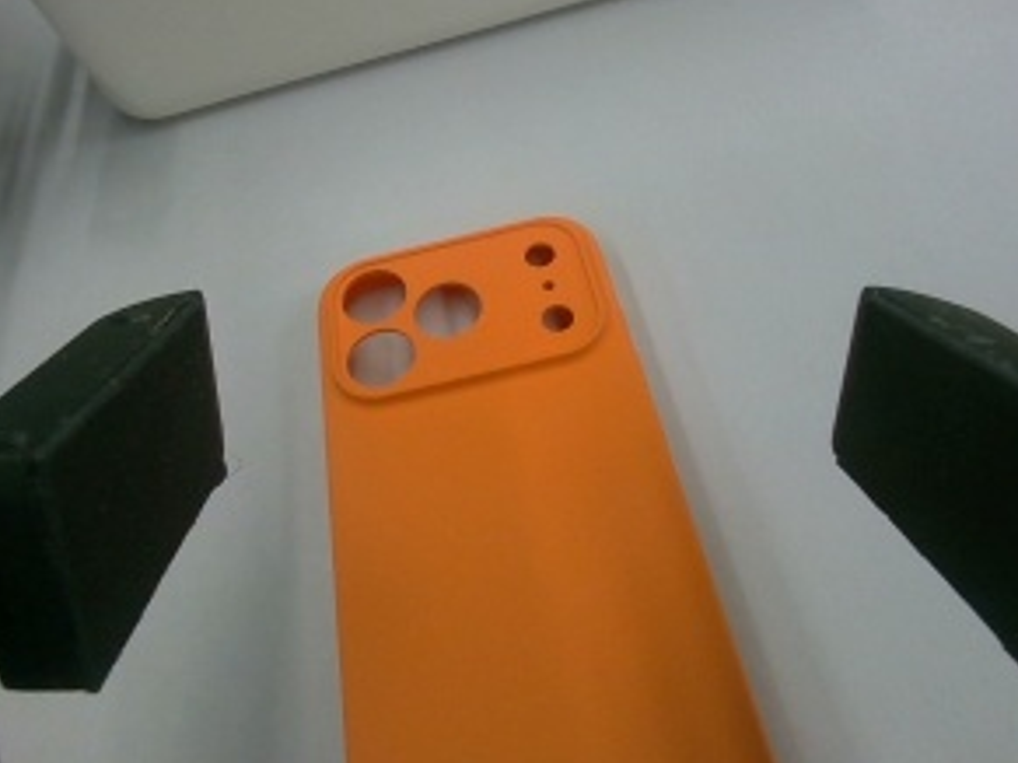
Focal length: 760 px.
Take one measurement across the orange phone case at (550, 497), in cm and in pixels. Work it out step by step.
True span ≈ 7.4 cm
Opposite edges: (334, 512), (680, 489)
Apparent span = √((680 - 334)² + (512 - 489)²) = 347 px
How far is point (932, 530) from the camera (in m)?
0.083
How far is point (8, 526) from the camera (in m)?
0.063
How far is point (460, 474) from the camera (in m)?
0.166
